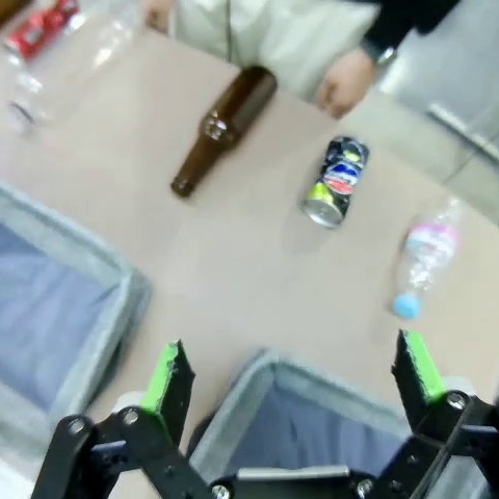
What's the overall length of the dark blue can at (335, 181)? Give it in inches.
4.4 inches
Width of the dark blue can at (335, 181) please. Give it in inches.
1.7 inches
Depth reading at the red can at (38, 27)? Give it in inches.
15.2 inches
